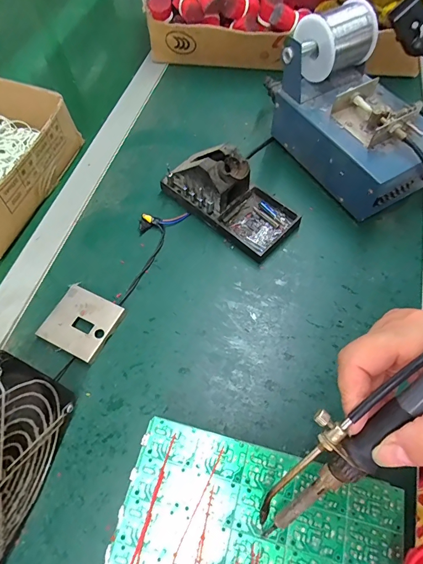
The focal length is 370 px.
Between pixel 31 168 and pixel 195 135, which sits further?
pixel 195 135

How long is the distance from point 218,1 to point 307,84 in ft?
0.728

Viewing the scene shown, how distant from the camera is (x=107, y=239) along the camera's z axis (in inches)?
17.12

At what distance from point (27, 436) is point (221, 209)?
28.7 cm

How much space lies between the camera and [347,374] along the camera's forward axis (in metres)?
0.197

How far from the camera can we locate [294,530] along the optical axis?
237mm

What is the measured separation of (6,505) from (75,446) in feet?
0.230

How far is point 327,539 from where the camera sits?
23.3 cm

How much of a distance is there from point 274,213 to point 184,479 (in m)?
0.301

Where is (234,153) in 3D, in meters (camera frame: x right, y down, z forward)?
(0.025, -0.140, 0.399)

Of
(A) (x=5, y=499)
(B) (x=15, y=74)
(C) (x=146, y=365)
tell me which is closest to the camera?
(A) (x=5, y=499)

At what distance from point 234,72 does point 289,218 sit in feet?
1.069

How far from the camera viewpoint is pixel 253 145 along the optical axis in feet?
1.701

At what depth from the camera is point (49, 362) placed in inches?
14.18

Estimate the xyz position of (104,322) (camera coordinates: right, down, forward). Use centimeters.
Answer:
(-10.9, 4.1, 37.3)

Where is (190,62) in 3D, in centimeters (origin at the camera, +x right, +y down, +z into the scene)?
(-3.6, -36.9, 61.5)

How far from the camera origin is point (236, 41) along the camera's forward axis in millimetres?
563

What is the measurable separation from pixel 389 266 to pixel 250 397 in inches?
8.44

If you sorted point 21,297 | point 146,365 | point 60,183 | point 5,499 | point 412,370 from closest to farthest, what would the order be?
point 412,370 → point 5,499 → point 146,365 → point 21,297 → point 60,183

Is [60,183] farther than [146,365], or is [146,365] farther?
[60,183]

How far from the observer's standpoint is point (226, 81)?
0.591m

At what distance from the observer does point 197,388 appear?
348 mm

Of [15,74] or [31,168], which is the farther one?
[15,74]
